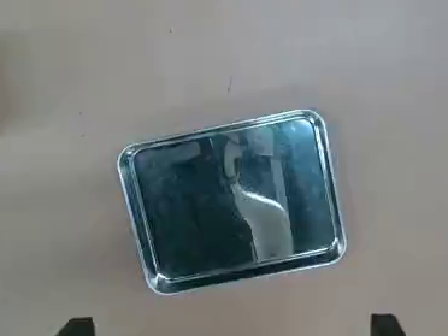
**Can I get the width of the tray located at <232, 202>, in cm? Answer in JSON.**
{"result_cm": 26.6}

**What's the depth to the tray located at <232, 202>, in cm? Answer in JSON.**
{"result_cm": 60.1}

